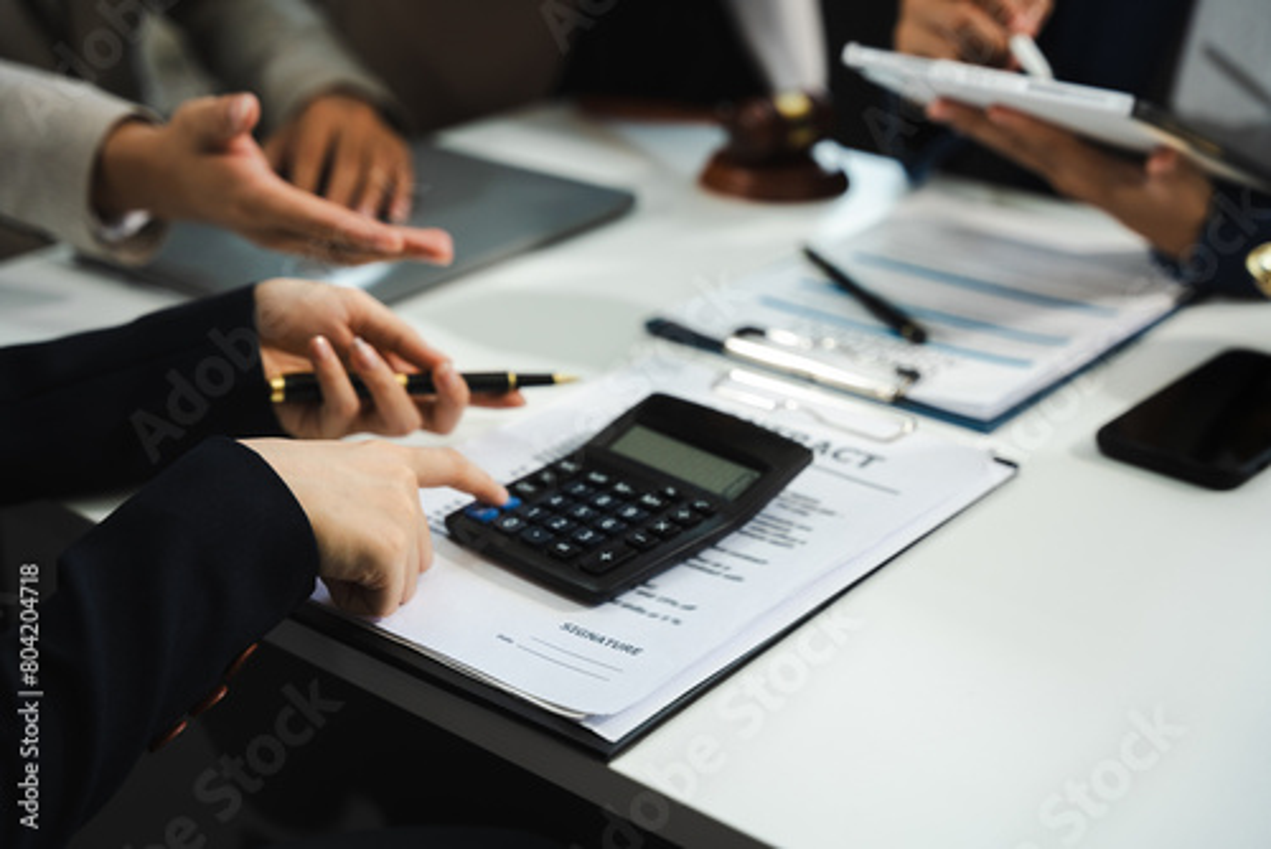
> Next: overall length of the black pen at (413,385). In millimetres, please. Spell it out.
one hundred forty millimetres
> Quick one: depth of the clipboard at (695,590), in millimetres? Spell it out.
eight hundred forty-four millimetres
